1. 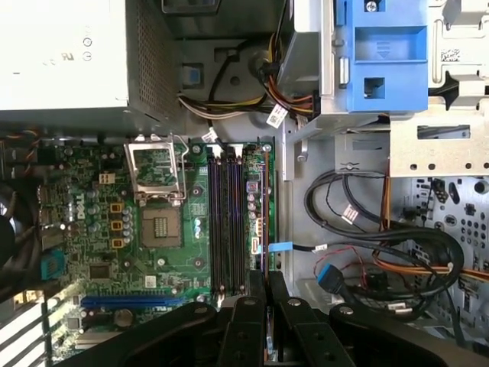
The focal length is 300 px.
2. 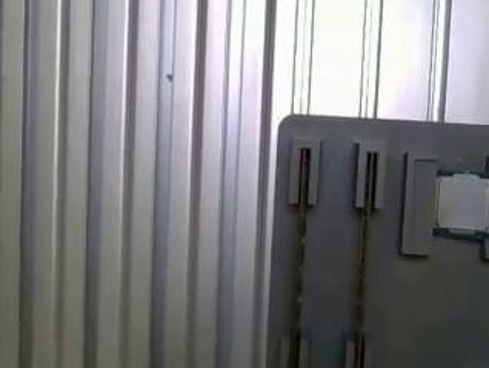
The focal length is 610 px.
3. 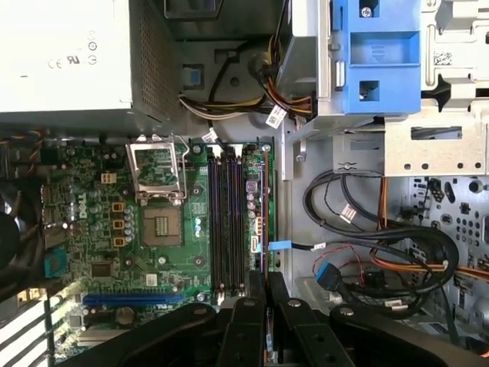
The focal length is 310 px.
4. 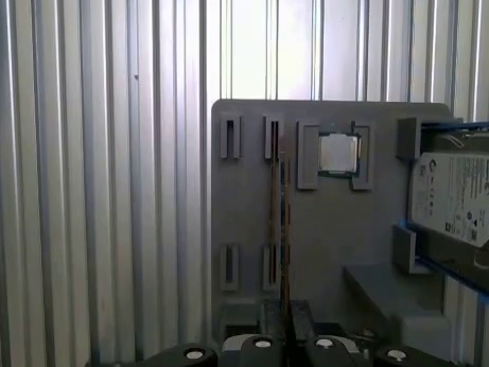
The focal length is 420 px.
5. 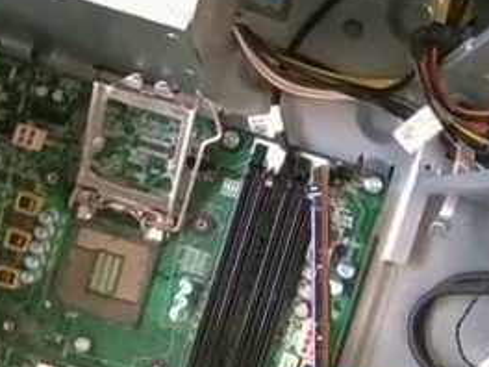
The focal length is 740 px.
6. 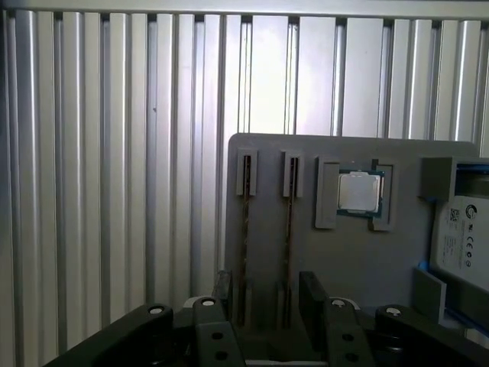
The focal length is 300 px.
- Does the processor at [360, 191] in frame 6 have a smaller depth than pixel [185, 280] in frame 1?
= yes
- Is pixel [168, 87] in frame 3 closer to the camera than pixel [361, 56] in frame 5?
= yes
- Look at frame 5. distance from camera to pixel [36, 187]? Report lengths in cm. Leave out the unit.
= 35.6
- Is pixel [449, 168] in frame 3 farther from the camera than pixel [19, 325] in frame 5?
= no
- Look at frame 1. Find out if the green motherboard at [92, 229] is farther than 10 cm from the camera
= yes
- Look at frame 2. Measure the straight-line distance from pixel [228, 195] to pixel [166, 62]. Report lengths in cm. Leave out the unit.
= 8.4
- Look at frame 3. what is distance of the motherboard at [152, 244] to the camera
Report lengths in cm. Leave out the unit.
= 31.9
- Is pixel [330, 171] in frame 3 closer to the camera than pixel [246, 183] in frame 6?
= no
